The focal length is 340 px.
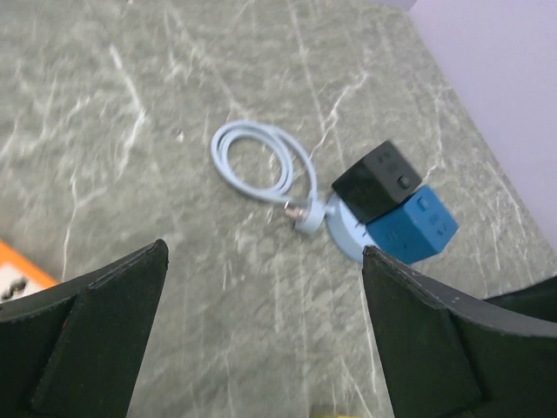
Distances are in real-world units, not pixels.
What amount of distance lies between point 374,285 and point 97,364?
96 mm

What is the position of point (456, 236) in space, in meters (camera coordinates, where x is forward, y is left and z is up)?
(0.496, -0.263, -0.037)

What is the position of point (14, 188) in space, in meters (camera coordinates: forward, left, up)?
(0.267, 0.209, 0.018)

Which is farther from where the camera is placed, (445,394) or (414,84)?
(414,84)

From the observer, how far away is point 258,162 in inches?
15.27

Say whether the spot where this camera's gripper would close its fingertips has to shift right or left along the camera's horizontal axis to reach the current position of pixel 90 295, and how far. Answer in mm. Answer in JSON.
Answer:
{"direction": "left", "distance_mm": 43}

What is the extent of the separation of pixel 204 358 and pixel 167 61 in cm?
32.1

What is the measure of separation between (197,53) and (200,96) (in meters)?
0.068

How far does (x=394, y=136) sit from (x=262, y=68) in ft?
0.752

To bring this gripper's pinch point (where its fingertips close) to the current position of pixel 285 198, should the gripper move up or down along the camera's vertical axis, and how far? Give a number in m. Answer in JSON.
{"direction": "up", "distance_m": 0.032}

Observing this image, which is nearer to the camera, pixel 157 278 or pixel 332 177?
pixel 157 278

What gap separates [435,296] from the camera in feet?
0.294

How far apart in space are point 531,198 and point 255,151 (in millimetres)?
565

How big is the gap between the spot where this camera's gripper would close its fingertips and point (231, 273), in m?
0.179

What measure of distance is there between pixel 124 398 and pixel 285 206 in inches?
10.90

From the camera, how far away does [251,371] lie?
29.1cm

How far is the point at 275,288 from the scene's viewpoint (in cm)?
33.3

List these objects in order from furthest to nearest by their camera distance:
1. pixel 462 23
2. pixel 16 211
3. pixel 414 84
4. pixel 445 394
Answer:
pixel 462 23
pixel 414 84
pixel 16 211
pixel 445 394

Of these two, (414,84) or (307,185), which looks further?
(414,84)

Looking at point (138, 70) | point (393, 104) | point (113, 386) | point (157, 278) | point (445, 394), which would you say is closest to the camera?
point (445, 394)

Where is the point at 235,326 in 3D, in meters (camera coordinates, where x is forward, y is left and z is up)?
(0.300, 0.037, -0.102)

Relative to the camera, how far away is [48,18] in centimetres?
34.3

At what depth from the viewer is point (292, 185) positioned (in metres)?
0.399

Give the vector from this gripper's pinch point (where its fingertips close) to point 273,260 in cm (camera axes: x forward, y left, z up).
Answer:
(19.6, -0.2, -3.2)

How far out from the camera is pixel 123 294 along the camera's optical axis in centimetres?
10.8

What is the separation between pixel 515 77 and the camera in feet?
2.062

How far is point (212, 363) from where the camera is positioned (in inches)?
11.01
